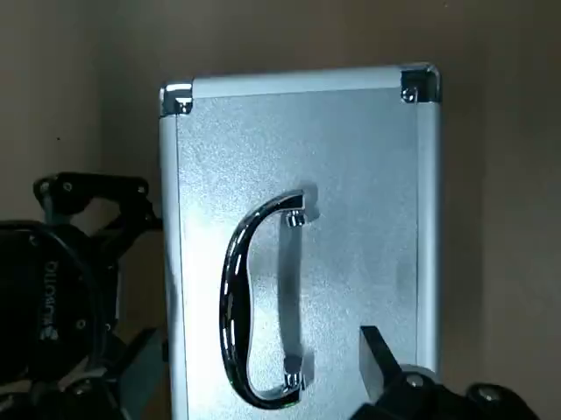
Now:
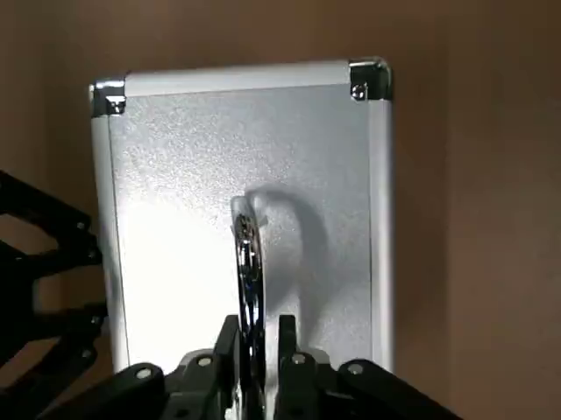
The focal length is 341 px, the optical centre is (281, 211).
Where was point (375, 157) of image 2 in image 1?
[423, 156]
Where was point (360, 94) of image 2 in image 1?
[410, 97]
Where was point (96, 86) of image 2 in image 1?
[167, 88]
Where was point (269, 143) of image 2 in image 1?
[323, 142]
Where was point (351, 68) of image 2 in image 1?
[402, 73]
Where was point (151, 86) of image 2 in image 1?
[216, 88]
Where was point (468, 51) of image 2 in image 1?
[508, 60]
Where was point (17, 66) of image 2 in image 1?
[79, 75]
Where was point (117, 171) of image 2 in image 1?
[182, 165]
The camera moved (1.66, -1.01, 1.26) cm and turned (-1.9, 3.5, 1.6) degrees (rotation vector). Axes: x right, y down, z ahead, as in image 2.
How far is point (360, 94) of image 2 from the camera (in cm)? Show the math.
In image 1: (410, 97)
Lens distortion: small
Without the rotation = (410, 97) rotated by (1.9, -3.5, -1.6) degrees = (385, 84)
Shift in x = 385 − 360 = 25 px
Pixels from centre = 385 − 281 = 104 px
Depth = (focal length × move right − pixels from centre × move ahead) ÷ shift = (341 × 1.66 − 104 × 1.26) ÷ 25 = (566.06 − 131.04) ÷ 25 = 435.02 ÷ 25 = 17.4 cm
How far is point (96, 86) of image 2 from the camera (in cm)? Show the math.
In image 1: (167, 88)
Lens distortion: small
Without the rotation = (167, 88) rotated by (1.9, -3.5, -1.6) degrees = (138, 76)
Shift in x = 138 − 96 = 42 px
Pixels from centre = 138 − 281 = -143 px
Depth = (focal length × move right − pixels from centre × move ahead) ÷ shift = (341 × 1.66 − (-143) × 1.26) ÷ 42 = (566.06 − (-180.18)) ÷ 42 = 746.24 ÷ 42 = 17.8 cm
